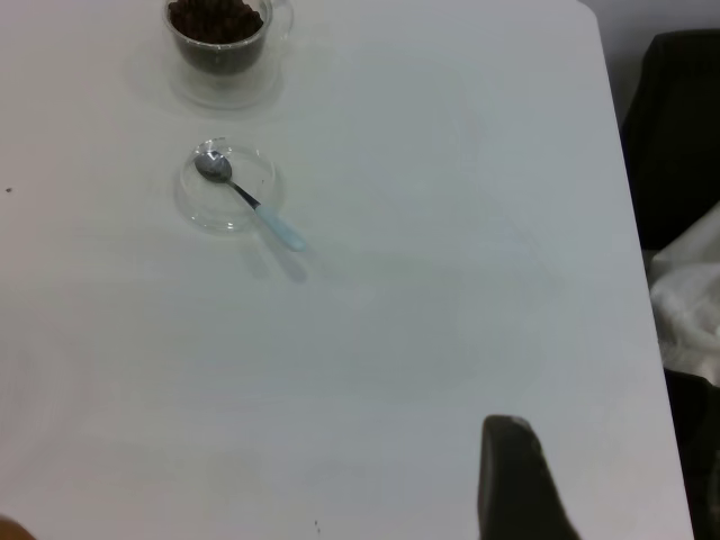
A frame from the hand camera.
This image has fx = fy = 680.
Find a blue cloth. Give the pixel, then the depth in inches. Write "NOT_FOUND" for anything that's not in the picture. NOT_FOUND
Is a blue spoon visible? yes
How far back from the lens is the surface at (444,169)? 23.4 inches
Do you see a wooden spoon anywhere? no
